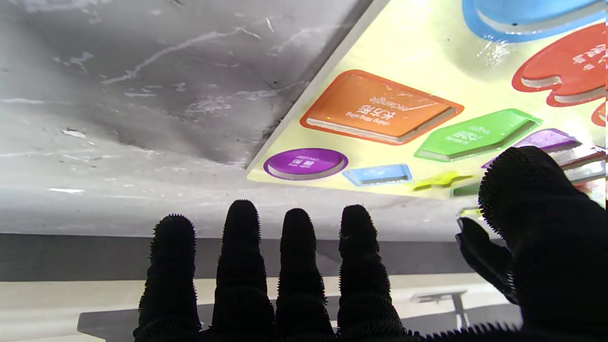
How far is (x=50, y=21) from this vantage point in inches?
2.58

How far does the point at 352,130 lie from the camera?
0.120 meters

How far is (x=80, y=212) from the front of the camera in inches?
9.74

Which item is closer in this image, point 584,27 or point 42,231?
point 584,27

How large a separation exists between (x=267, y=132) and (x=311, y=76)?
0.140 feet

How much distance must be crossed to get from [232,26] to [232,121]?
1.91 inches

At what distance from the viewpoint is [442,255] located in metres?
0.767

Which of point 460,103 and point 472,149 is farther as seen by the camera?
point 472,149

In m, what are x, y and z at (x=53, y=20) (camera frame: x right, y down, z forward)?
(-0.064, -0.040, 0.066)

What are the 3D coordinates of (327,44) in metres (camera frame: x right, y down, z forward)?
(0.008, -0.039, 0.078)

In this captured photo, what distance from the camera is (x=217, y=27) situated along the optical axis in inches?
2.78

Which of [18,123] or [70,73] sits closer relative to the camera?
[70,73]

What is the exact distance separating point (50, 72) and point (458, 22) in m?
0.123

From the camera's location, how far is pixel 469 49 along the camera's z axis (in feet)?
0.254

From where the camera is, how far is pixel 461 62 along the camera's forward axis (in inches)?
3.25

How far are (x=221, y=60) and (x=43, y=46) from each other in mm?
49

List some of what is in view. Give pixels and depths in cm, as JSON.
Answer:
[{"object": "board", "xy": [427, 57], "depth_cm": 8.0}]

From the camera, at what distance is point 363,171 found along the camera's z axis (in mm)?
172
